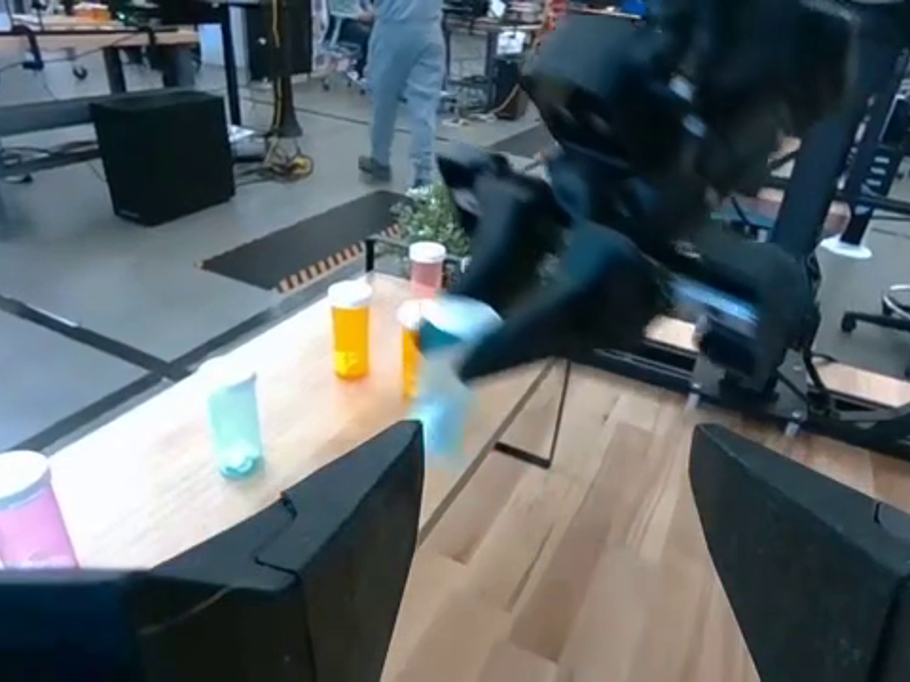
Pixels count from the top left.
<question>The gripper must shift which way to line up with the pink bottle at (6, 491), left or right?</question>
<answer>left</answer>
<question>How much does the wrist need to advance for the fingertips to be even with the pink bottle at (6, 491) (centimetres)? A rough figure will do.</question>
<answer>Approx. 9cm.</answer>
